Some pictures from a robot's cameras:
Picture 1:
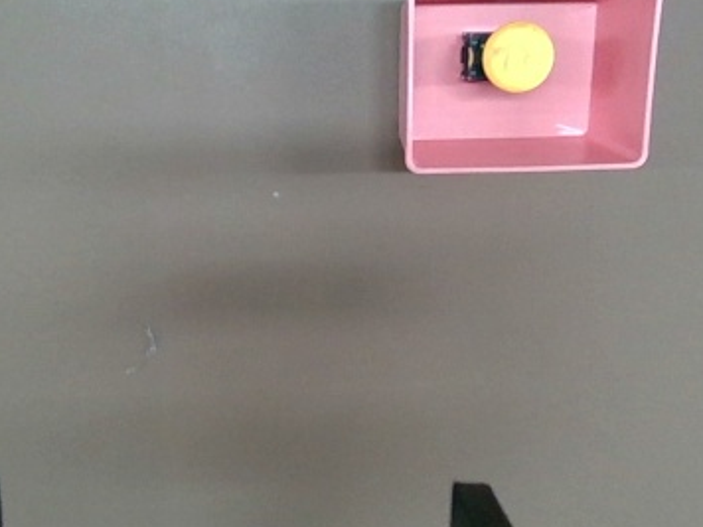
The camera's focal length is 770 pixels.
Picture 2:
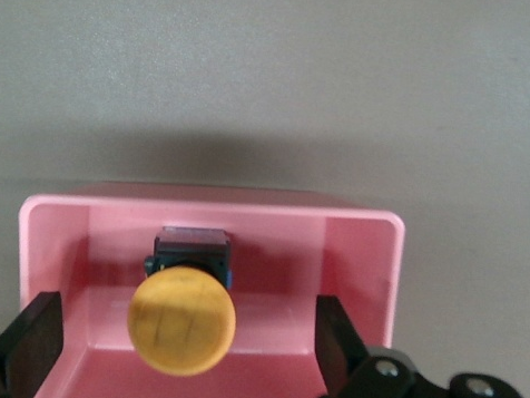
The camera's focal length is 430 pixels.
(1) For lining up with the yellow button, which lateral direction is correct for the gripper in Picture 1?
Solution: Right
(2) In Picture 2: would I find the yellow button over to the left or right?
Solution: Left
